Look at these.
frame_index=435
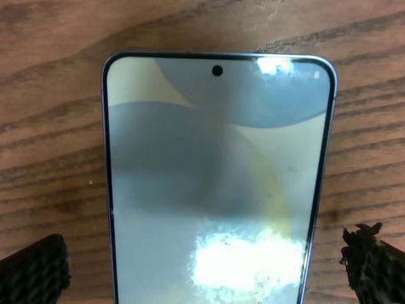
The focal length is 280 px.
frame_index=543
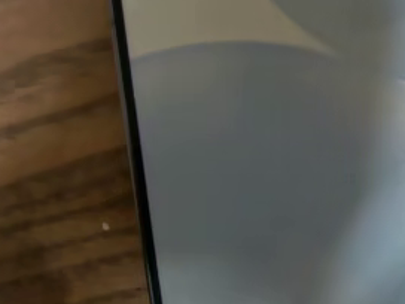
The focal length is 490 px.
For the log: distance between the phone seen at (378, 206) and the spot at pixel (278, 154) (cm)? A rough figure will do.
2 centimeters
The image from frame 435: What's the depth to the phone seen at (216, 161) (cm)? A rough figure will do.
9 centimeters
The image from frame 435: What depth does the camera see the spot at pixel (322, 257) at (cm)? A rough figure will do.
11 centimeters
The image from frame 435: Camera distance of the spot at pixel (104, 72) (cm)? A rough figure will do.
9 centimeters
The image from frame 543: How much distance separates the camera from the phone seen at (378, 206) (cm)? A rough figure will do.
7 centimeters
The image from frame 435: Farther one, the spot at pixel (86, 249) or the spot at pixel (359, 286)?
The spot at pixel (86, 249)
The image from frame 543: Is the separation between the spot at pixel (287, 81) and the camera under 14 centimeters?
Yes
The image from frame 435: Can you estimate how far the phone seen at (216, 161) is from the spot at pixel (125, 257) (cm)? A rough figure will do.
5 centimeters
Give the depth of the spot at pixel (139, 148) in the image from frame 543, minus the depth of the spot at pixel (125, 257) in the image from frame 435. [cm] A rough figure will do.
-3 centimeters
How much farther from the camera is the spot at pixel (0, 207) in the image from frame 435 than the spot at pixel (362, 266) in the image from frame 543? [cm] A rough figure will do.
3 centimeters
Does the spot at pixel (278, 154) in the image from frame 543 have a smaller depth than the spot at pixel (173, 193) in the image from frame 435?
Yes
